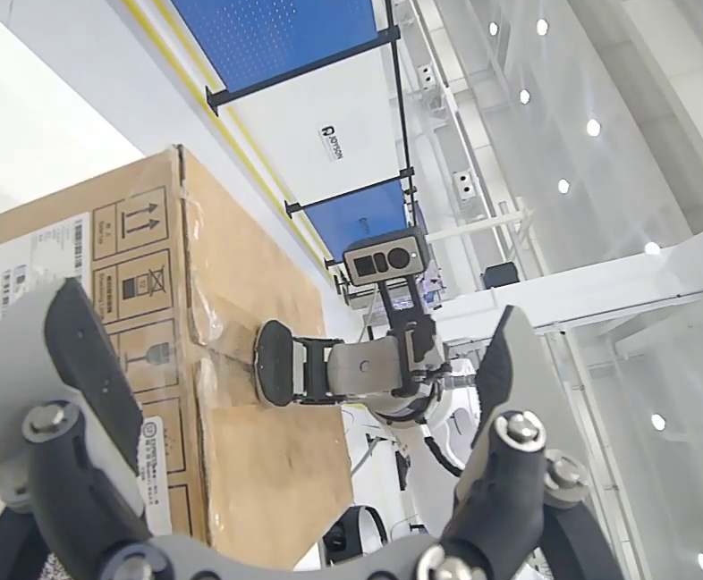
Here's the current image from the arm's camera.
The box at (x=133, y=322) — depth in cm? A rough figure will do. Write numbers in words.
twenty centimetres
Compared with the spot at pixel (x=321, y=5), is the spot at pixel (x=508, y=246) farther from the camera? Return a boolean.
true
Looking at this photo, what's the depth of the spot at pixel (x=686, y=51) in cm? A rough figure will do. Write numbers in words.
five hundred fifty-nine centimetres
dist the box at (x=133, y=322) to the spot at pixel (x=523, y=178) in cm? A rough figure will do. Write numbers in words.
seven hundred eighty-nine centimetres
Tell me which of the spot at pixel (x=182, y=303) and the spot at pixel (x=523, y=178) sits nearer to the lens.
the spot at pixel (x=182, y=303)
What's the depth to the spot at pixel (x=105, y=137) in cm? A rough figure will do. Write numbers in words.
forty-two centimetres
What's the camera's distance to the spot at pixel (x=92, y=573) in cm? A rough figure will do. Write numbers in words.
six centimetres
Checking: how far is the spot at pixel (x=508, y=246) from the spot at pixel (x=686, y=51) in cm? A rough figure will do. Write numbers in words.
three hundred forty-one centimetres
